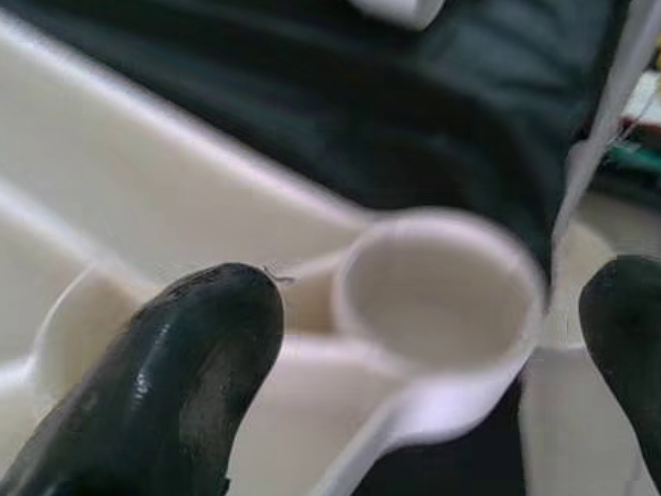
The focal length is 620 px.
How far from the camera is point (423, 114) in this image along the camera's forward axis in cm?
24.9

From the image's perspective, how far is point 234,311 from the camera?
86 mm

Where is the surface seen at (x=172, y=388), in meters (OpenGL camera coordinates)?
(-0.017, -0.015, -0.067)

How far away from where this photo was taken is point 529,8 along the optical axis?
1.085 feet

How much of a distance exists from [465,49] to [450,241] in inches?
5.71

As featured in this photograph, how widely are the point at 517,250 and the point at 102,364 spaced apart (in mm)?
137

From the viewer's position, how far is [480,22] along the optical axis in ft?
1.013

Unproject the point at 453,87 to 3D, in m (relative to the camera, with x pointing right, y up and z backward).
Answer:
(0.053, 0.069, -0.264)

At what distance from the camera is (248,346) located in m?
0.089

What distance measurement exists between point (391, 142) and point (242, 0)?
10.5cm

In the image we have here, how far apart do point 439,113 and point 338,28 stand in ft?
0.218

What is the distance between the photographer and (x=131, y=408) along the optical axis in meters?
0.063

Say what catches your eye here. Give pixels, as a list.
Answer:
- empty socket [435, 292]

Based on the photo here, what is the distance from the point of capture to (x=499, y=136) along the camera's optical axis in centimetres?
24.6

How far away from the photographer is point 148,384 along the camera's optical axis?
66 mm
